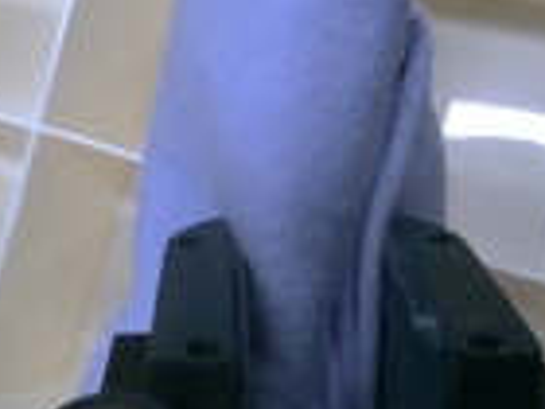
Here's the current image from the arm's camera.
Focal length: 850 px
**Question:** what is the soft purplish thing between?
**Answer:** the purplish cloth is between the two black gripper fingers.

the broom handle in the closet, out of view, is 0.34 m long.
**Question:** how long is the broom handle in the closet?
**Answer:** the broom handle is 0.34 m long.

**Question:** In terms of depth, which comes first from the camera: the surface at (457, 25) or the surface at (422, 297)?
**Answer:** The nearer one is the surface at (422, 297).

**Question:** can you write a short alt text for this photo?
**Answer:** a robot gripper holds a piece of soft fabric above a tiled surface.

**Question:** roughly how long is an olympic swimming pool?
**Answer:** 50 metres

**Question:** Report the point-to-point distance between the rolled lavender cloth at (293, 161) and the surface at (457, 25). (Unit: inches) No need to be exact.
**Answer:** Roughly 5 in.

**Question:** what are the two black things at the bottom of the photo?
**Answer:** gripper jaws

